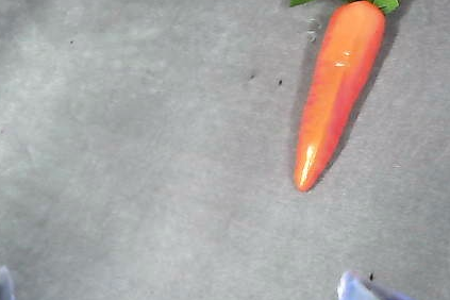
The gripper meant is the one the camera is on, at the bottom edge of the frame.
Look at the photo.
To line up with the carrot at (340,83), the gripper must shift right.
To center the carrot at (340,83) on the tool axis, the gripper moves 0.111 metres right and 0.023 metres up.
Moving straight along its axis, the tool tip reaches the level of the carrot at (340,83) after 0.220 metres.
